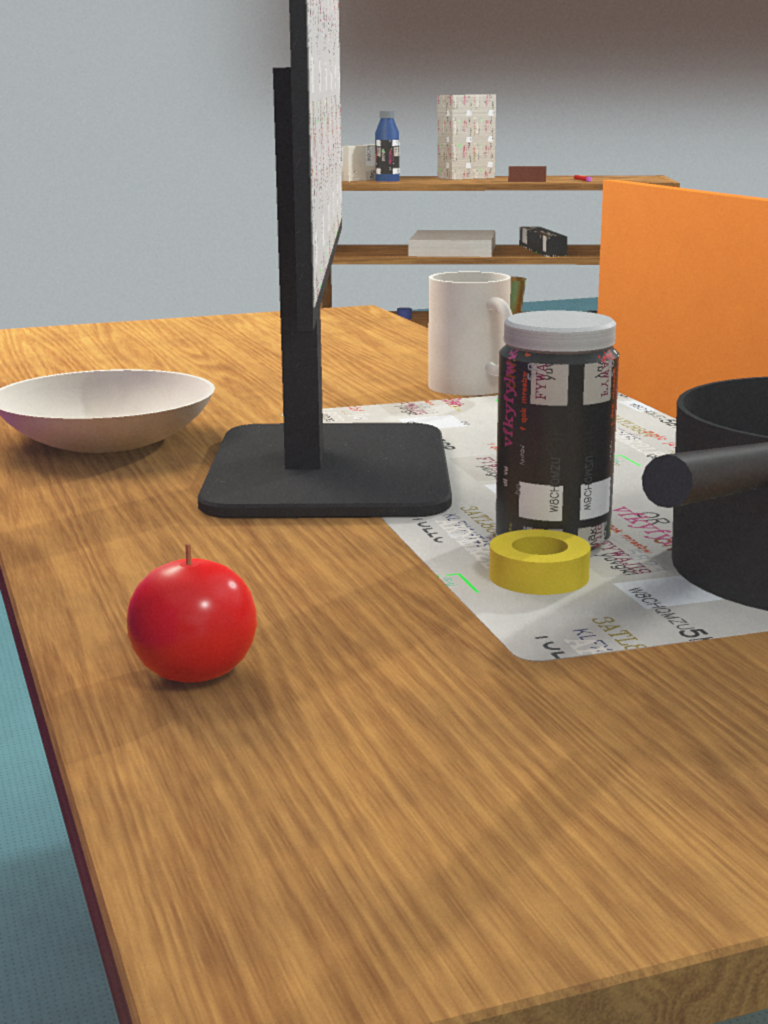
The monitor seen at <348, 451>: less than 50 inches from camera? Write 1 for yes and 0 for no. 1
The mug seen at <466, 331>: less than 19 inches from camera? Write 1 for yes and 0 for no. 0
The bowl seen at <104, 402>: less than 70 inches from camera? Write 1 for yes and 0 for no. 1
